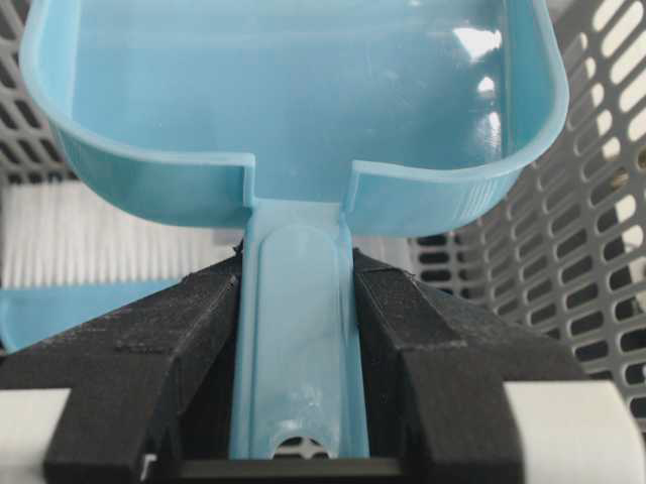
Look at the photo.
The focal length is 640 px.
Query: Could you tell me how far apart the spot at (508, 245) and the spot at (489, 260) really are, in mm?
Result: Approximately 26 millimeters
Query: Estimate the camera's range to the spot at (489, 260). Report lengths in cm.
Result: Approximately 44.9 centimeters
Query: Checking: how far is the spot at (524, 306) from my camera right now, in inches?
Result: Approximately 16.0 inches
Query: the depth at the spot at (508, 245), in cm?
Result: Approximately 42.7 centimeters
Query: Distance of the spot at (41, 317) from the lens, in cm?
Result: Approximately 36.6 centimeters
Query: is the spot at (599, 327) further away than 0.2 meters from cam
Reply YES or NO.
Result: YES
